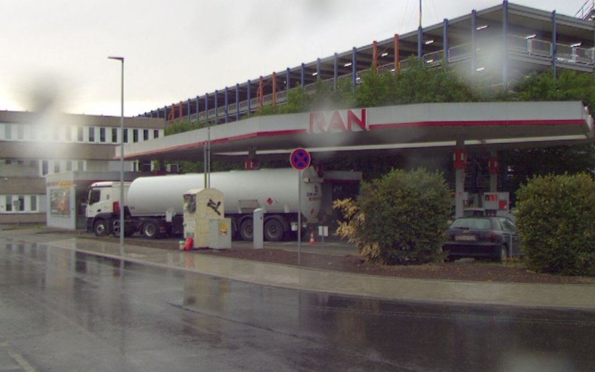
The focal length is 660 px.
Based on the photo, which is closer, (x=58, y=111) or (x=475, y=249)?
(x=475, y=249)

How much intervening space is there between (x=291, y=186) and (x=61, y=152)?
43715 millimetres

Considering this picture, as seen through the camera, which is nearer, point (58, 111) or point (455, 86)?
point (455, 86)

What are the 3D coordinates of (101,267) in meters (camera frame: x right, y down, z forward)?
(-10.87, 4.32, 35.50)

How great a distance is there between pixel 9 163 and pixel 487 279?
192 feet

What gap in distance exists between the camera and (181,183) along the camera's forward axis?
3306 cm

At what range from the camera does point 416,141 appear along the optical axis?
37.1 meters

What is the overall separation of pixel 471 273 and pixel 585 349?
9.11ft

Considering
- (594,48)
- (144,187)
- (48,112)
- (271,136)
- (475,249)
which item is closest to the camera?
(475,249)

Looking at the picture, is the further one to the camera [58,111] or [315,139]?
[58,111]

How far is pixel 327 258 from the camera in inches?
789

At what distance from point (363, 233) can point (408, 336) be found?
9.18 feet

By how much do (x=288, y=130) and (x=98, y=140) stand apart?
147ft

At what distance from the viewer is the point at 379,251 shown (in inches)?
691

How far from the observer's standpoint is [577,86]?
41036 millimetres

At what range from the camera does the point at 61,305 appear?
10.8 metres

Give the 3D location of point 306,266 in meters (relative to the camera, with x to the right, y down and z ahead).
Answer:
(0.21, 2.04, 17.47)

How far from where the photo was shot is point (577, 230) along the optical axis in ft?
52.0

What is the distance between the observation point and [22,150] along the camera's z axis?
63.8 m

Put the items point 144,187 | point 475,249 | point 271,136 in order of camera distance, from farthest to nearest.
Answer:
point 144,187, point 271,136, point 475,249

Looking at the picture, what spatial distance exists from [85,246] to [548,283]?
1918cm

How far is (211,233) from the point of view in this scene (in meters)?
23.0

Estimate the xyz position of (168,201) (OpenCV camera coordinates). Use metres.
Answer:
(-6.60, 0.78, 33.24)
